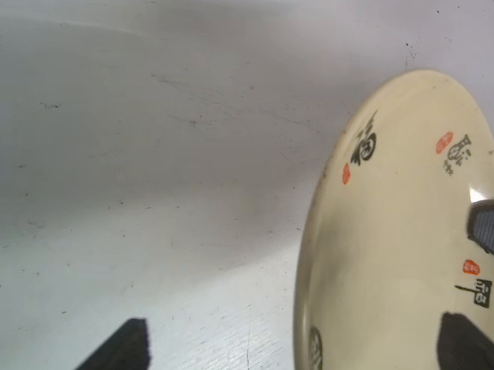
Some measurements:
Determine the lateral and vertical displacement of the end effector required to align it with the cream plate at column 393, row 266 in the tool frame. right 0.042 m, down 0.027 m
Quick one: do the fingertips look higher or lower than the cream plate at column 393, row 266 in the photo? lower
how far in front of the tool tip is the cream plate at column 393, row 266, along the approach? around 0.049 m
